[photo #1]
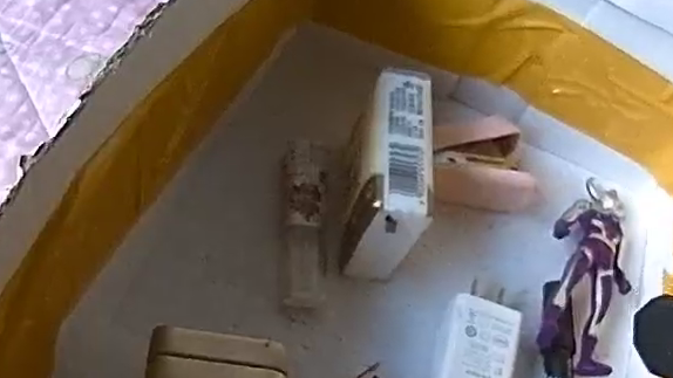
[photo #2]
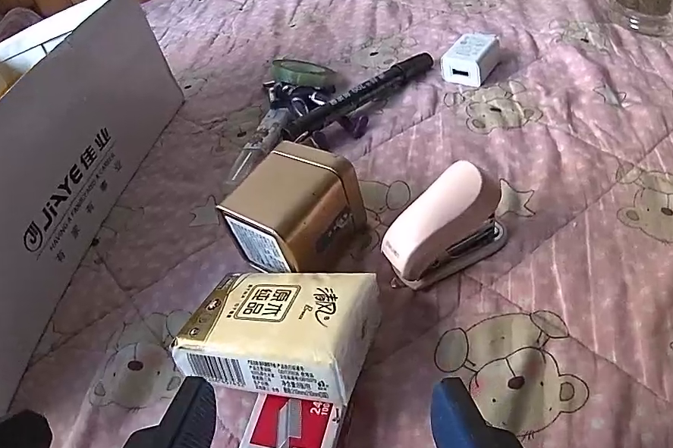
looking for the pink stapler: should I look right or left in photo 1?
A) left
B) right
B
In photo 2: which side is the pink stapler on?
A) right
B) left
A
